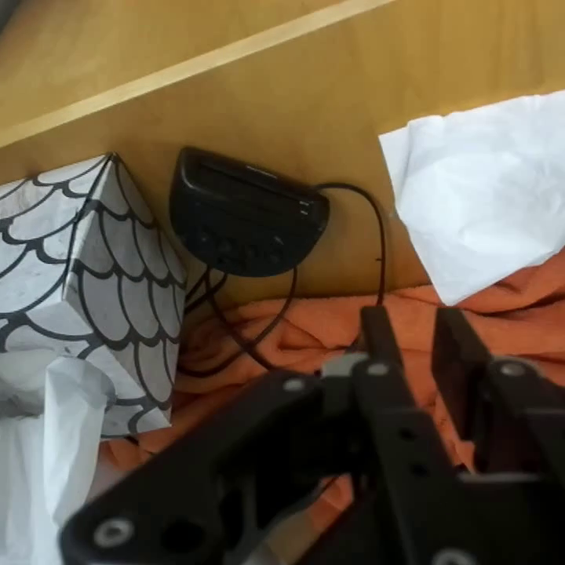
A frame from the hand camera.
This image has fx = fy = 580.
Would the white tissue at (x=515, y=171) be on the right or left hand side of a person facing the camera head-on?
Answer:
Left.
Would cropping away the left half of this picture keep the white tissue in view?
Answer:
Yes.
